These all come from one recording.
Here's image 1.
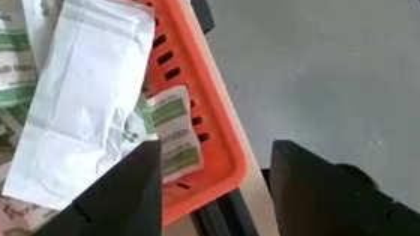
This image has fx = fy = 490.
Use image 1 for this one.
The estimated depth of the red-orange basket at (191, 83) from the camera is 7.3 in.
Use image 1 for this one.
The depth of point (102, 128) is 6.3 in.
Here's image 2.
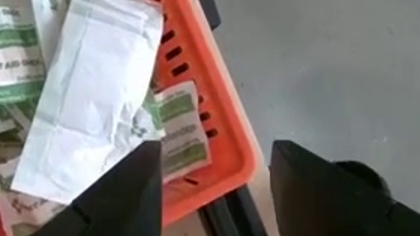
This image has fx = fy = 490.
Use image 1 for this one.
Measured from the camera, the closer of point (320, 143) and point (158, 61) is point (158, 61).
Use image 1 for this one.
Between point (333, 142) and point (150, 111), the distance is 47.3 in.
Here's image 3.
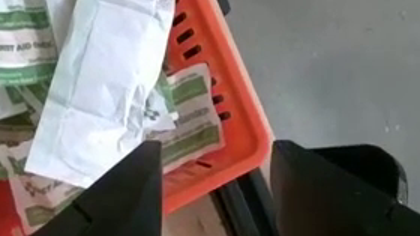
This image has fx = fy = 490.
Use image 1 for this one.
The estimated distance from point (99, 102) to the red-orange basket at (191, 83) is 1.6 in.
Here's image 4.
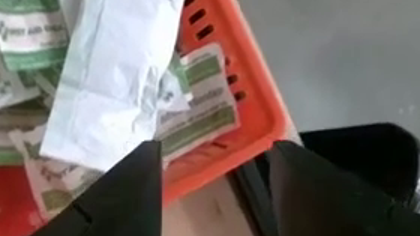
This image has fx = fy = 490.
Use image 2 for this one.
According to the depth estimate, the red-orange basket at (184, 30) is 7.2 in from the camera.
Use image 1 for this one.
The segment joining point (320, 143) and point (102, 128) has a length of 47.1 in.
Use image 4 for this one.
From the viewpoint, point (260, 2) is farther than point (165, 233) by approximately 39.7 in.
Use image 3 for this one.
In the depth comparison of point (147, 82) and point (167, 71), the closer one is point (147, 82).
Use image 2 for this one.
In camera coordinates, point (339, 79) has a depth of 53.3 in.
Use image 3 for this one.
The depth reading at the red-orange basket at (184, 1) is 7.1 in.
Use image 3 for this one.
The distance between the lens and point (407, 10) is 57.1 in.
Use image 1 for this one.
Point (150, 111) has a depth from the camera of 7.0 in.
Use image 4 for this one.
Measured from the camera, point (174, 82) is 6.6 in away.
